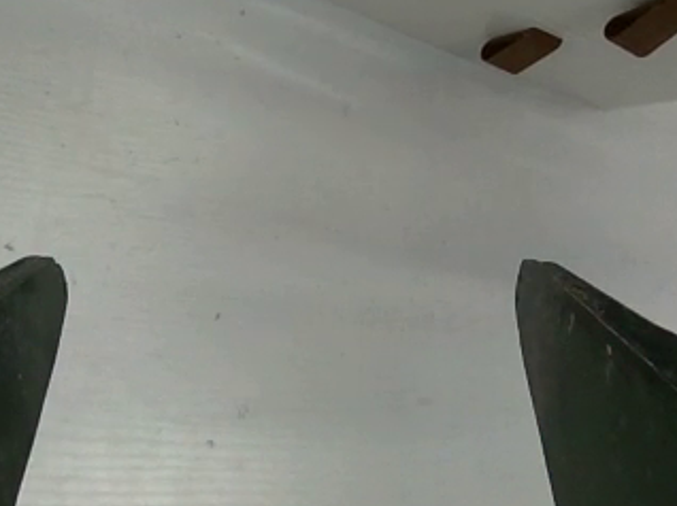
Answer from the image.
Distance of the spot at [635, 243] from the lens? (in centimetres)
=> Close to 52.5 centimetres.
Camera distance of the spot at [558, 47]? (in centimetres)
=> It's about 40.3 centimetres away.
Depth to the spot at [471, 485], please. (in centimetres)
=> Around 45.4 centimetres.
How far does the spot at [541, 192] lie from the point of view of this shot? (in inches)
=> Roughly 18.9 inches.
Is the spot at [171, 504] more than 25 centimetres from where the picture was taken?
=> yes
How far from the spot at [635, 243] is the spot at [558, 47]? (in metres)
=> About 0.172 metres apart.
